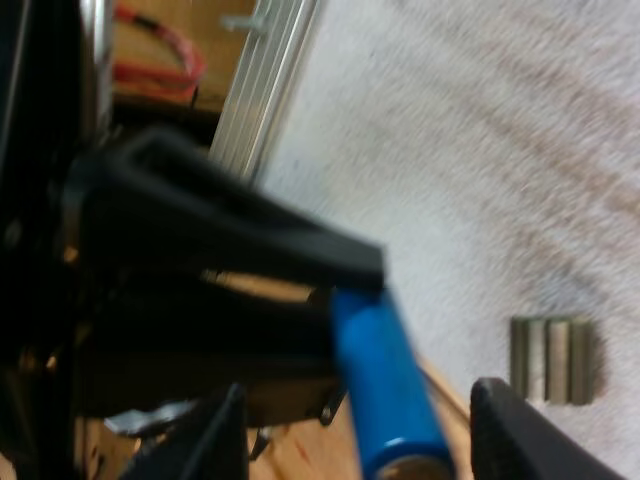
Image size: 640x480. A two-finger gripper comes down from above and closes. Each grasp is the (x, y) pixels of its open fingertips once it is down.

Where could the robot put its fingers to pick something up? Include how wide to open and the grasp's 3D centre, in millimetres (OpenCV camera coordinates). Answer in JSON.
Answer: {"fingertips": [[516, 407], [622, 287]], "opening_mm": 89, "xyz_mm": [121, 52, 313]}

